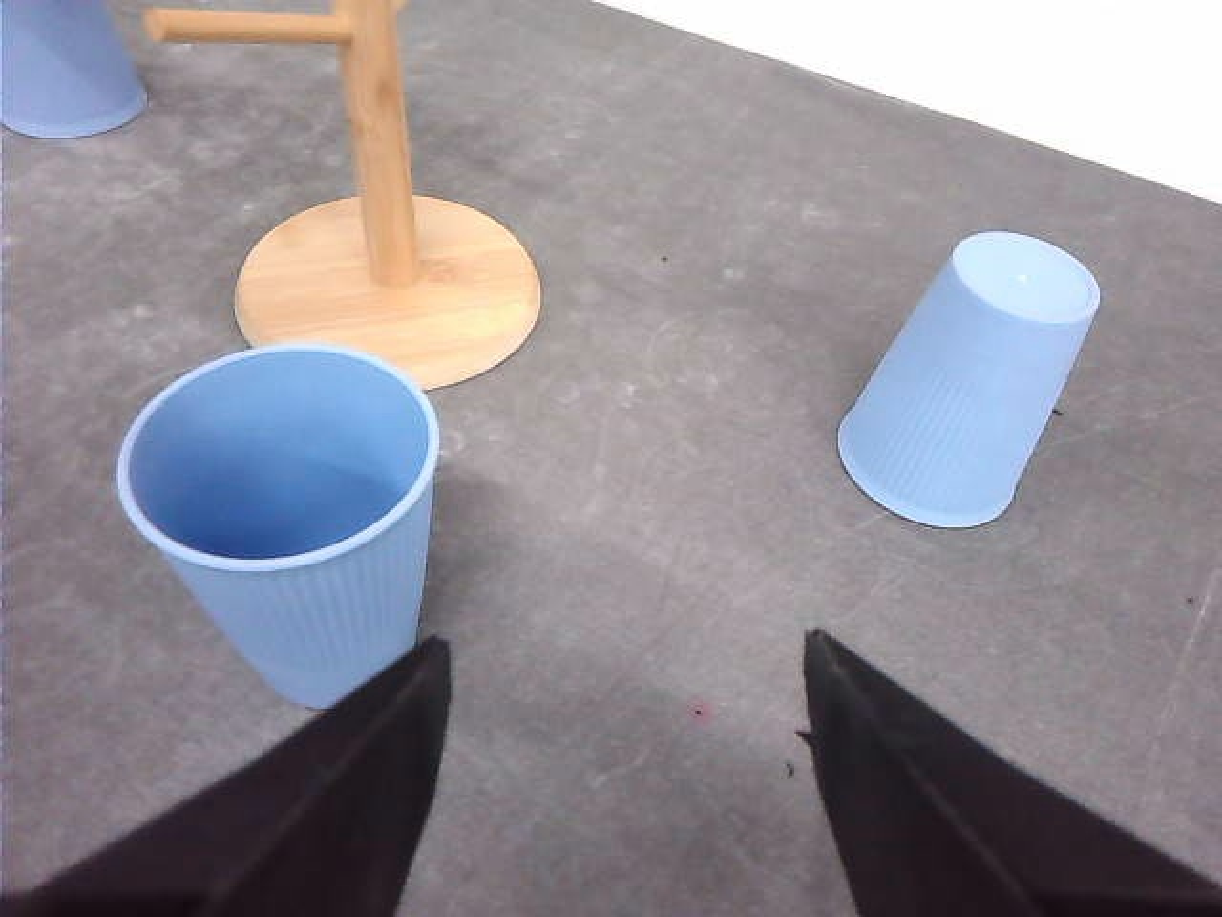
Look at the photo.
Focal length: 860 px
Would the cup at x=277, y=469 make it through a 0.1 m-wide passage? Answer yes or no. Yes
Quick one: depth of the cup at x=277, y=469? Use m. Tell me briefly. 0.292 m, roughly.
